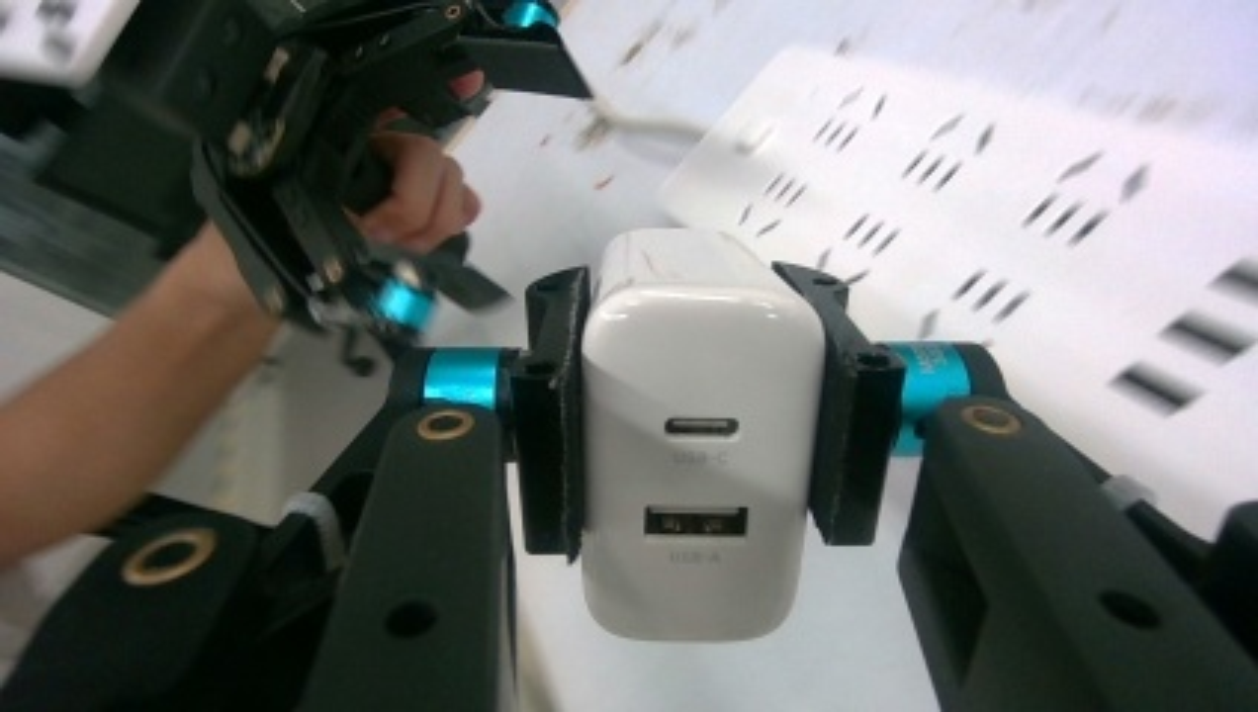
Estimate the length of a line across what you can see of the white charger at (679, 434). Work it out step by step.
True size ≈ 3.3 cm
Opposite edges: (585, 434), (811, 434)
Size in pixels = 811 - 585 = 226 px
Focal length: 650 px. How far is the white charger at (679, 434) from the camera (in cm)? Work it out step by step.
Distance = focal length · true size / size in pixels = 650 · 3.3 / 226 = 9.5 cm
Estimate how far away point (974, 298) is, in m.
0.16
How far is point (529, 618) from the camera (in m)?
0.24
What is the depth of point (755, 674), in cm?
18.2
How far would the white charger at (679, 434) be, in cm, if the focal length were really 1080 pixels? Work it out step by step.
Distance = focal length · true size / size in pixels = 1080 · 3.3 / 226 = 15.8 cm
